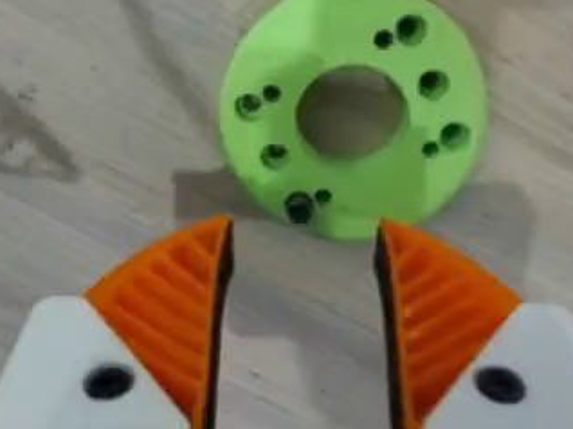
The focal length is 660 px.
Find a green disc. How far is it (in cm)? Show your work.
Position in the image: (352, 22)
Endpoints: (220, 109), (485, 109)
Size in the image = 485 - 220 = 265 px
True size ≈ 8.9 cm
Depth = focal length · true size / size in the image = 660 · 8.9 / 265 = 22.2 cm
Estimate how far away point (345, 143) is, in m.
0.241
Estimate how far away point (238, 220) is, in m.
0.257
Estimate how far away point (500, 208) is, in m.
0.250
